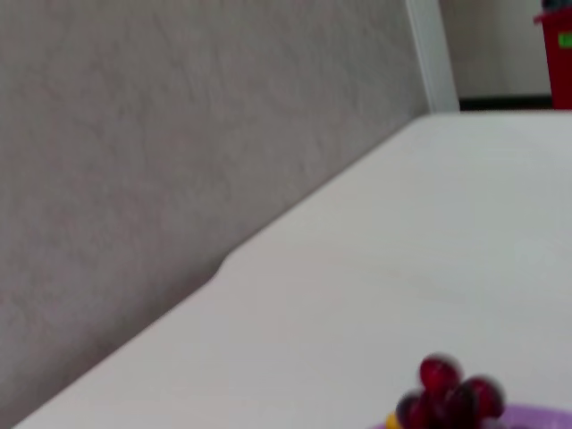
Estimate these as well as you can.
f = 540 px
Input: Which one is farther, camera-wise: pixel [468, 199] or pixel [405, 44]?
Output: pixel [405, 44]
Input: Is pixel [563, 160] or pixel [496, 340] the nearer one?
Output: pixel [496, 340]
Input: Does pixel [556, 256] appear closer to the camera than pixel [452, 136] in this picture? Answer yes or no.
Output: yes
